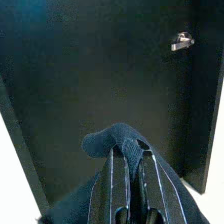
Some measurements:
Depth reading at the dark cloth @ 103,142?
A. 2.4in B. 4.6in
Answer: B.
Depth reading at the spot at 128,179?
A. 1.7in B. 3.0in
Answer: B.
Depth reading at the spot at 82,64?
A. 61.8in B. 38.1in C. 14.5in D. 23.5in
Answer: D.
